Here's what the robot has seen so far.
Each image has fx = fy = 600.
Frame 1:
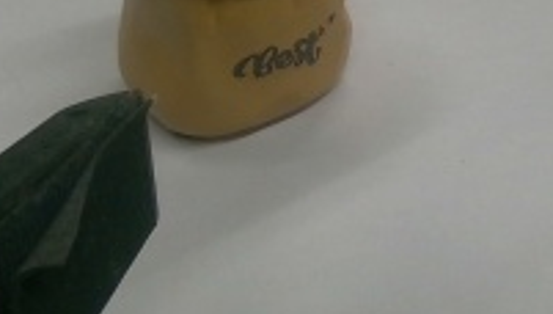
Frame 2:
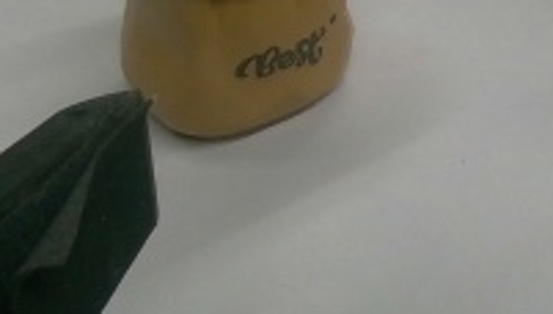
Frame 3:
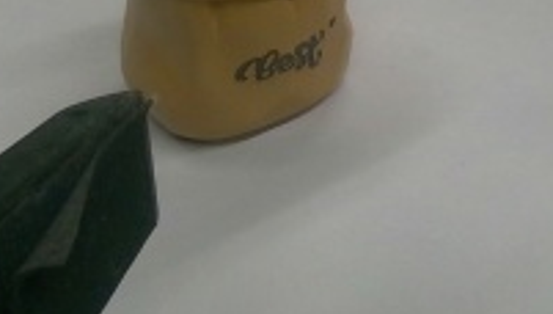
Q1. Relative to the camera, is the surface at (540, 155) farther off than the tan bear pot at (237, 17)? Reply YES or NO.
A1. YES

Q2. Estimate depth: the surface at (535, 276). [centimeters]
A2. 17.7

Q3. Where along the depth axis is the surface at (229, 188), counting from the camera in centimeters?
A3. 20.5

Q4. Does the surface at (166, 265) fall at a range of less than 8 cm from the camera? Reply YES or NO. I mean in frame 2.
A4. NO

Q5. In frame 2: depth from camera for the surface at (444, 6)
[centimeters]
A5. 27.5

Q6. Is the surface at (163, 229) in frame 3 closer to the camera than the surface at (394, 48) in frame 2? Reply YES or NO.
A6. YES

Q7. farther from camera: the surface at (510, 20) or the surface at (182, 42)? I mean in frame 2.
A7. surface at (510, 20)

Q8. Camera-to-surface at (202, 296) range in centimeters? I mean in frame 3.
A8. 17.9

